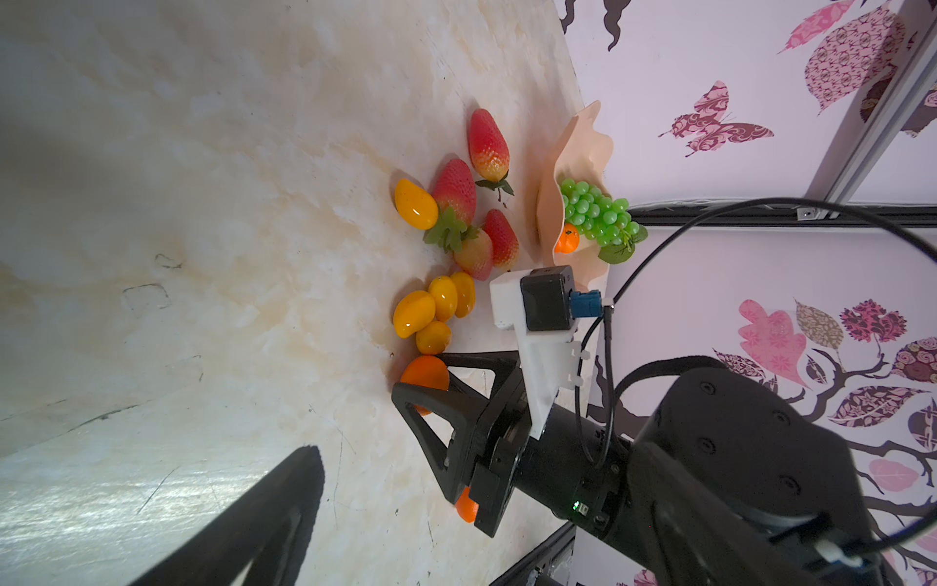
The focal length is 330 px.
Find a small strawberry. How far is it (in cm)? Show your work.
Position in the image: (489, 153)
Edges: (470, 157), (508, 149)
Size in the image = √((508 - 470)² + (157 - 149)²) = 39 px
Real size ≈ 3.6 cm
Distance from the camera = focal length · real size / size in the image = 330 · 3.6 / 39 = 30.5 cm
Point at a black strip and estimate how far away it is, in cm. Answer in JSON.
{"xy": [772, 216], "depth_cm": 78.3}
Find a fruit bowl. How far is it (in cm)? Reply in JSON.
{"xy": [580, 155], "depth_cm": 48.9}
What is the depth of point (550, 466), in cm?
19.1
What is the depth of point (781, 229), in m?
0.780
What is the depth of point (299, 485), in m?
0.088
